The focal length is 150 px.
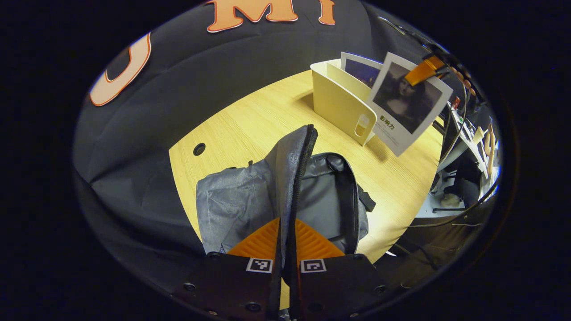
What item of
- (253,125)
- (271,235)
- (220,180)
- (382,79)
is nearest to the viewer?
(271,235)

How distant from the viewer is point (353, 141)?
39.0 centimetres

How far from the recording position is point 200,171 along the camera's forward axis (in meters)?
0.39

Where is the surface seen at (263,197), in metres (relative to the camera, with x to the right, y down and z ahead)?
(-0.047, 0.088, 0.303)

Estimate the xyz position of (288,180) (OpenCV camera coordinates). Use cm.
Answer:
(0.4, 1.9, 13.0)

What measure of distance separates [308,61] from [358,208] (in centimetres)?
80.2

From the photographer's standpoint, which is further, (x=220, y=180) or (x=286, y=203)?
(x=220, y=180)

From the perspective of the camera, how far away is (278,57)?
0.47m

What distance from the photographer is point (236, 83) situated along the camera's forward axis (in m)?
0.46

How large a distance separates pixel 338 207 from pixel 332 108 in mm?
312

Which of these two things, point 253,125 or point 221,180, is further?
point 253,125

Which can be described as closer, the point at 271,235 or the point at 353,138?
the point at 271,235

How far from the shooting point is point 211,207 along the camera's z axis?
29.4cm

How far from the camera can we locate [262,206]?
0.29 meters

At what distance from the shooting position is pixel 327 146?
387 mm

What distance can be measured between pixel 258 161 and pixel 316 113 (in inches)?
10.80

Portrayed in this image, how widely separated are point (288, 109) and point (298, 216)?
400 mm

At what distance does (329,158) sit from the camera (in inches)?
12.72

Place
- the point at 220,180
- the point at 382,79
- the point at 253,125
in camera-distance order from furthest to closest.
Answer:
the point at 253,125 > the point at 220,180 > the point at 382,79

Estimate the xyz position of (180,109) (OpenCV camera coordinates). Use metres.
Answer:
(-0.372, -0.217, 0.373)

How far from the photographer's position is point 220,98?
0.47 metres

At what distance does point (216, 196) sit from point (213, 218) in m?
0.06

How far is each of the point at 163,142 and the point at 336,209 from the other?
0.64 m
